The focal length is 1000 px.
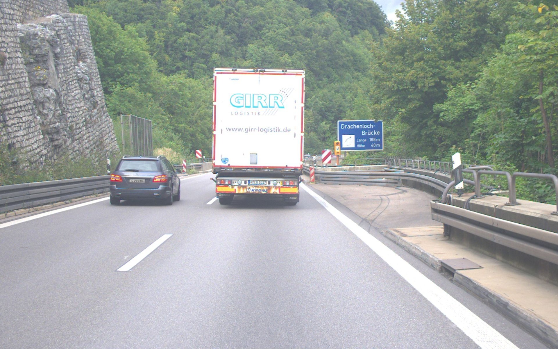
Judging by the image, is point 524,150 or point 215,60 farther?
point 524,150

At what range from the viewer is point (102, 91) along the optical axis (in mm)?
48631

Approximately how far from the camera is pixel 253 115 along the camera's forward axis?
2693 cm

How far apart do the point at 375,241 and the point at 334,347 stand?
9662 millimetres

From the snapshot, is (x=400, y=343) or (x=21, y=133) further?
(x=21, y=133)

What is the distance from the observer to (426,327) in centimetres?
877

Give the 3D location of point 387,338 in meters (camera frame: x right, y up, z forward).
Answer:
(0.92, -1.39, 8.28)

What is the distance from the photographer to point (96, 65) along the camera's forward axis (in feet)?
159

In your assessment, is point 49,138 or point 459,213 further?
point 49,138

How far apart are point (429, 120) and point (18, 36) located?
98.2 ft

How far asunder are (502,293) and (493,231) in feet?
9.15

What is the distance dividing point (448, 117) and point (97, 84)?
719 inches

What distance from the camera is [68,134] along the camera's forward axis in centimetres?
3601

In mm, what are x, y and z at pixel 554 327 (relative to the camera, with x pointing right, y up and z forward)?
(2252, -1259, 8076)

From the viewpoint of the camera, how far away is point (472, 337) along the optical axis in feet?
27.8

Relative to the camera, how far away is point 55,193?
28730mm

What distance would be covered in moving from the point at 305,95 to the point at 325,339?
19.0 metres

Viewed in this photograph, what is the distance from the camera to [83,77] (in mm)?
43327

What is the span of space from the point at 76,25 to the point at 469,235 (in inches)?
1348

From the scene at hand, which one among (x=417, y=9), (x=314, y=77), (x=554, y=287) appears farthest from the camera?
(x=417, y=9)

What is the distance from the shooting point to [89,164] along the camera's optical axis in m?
36.0

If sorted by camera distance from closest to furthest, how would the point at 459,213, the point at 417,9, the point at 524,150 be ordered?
the point at 459,213, the point at 524,150, the point at 417,9

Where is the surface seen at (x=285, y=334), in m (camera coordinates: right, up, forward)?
(0.08, -1.40, 8.54)
